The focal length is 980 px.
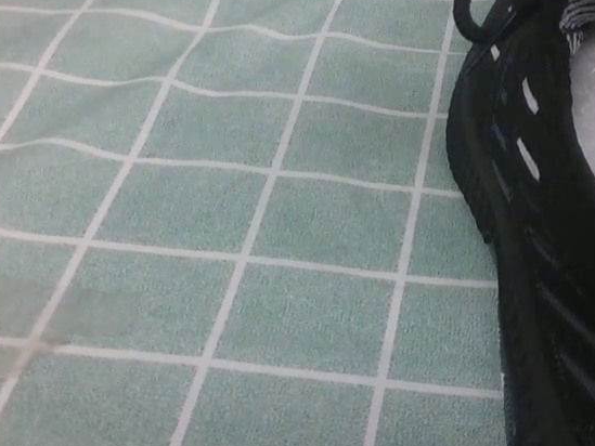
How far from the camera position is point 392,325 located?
0.27 meters

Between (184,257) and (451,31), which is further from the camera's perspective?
(451,31)

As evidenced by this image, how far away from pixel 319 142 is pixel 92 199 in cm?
7.5

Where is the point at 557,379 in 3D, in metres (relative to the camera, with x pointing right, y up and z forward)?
(0.059, -0.036, 0.216)

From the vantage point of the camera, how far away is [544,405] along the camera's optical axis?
0.22 m

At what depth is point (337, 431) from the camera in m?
0.25

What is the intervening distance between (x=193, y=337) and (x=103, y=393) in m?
0.03

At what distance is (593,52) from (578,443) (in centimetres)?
9.0

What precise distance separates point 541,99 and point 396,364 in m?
0.08

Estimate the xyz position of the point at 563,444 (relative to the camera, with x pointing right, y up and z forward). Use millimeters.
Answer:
(58, -49, 208)

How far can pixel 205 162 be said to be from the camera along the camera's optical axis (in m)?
0.33

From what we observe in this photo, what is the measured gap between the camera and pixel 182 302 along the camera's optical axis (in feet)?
0.93

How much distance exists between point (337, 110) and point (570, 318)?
0.15m

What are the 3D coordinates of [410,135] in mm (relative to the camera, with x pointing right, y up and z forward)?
(38, 30, 333)

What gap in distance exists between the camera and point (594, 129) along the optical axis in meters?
0.23

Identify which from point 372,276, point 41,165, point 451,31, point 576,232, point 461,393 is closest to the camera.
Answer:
point 576,232

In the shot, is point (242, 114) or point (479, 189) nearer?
point (479, 189)

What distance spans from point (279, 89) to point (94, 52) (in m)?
0.07

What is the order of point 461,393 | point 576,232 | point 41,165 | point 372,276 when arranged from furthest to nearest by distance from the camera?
point 41,165 > point 372,276 > point 461,393 > point 576,232

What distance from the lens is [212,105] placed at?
350mm

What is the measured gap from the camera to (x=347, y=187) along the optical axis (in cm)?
31.5

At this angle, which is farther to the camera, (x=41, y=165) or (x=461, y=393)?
(x=41, y=165)

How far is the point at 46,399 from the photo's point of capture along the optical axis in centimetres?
26.2
